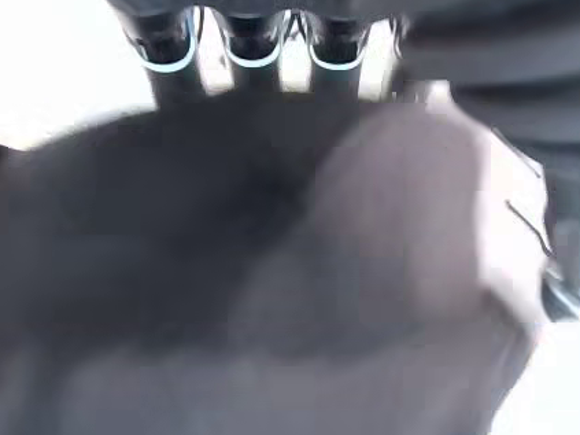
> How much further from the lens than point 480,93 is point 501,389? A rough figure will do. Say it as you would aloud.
Six centimetres
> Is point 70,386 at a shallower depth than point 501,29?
No
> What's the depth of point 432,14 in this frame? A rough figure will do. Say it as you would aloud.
Nine centimetres
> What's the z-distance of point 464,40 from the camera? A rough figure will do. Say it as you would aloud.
Nine centimetres
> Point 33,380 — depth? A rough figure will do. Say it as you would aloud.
Fourteen centimetres
